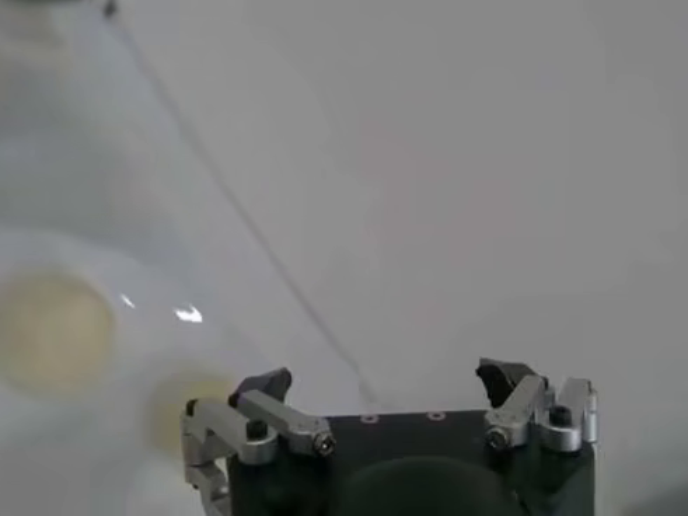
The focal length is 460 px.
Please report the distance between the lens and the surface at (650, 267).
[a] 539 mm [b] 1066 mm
a
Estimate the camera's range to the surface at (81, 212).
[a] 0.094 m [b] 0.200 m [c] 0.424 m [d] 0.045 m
c
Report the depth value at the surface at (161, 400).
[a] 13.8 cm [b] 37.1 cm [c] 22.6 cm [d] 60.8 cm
b
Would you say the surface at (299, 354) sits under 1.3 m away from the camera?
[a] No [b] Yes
b
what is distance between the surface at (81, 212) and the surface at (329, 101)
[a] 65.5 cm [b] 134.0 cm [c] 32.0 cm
c
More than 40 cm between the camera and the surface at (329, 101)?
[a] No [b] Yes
b
